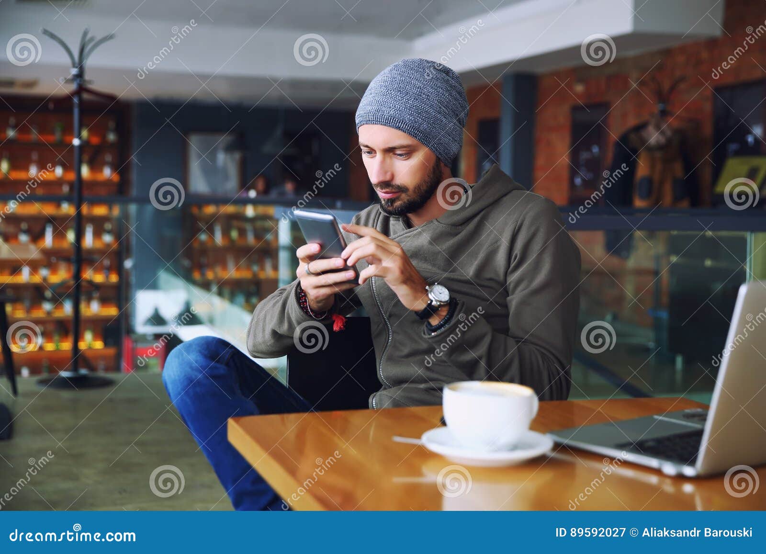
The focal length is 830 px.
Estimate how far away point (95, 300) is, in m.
5.438
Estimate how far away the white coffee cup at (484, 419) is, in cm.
85.1
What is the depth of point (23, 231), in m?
5.172
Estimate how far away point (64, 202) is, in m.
4.906
